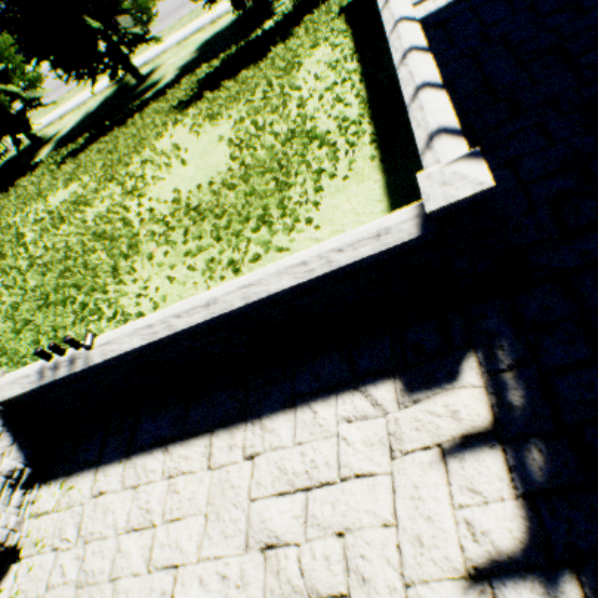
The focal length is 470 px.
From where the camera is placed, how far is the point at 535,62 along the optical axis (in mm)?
5217

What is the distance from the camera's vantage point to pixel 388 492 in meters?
3.08

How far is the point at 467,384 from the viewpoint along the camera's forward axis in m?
3.27

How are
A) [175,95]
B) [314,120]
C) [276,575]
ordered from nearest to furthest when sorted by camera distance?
[276,575]
[314,120]
[175,95]

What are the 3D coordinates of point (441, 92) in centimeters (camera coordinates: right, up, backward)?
(129, 180, -430)

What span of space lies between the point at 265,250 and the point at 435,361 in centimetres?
274

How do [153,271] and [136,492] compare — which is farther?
[153,271]

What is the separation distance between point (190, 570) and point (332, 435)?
148 centimetres

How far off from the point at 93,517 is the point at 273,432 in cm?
195

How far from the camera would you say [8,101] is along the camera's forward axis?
20.2m

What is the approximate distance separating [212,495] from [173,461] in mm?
640

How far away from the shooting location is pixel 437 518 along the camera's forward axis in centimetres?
280

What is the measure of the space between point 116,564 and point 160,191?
6.39m

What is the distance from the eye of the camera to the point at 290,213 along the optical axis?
5.87 m

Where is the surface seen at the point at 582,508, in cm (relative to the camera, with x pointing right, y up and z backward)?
(161, -119, -242)

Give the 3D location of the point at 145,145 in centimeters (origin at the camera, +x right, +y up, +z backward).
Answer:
(-324, 324, -1113)

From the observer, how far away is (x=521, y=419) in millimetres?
2912

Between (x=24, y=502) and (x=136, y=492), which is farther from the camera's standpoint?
(x=24, y=502)

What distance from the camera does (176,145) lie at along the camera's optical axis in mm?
9965

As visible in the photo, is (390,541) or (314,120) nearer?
(390,541)

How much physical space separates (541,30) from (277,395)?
202 inches

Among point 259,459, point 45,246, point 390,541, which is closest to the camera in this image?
point 390,541

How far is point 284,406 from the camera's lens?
4036 millimetres
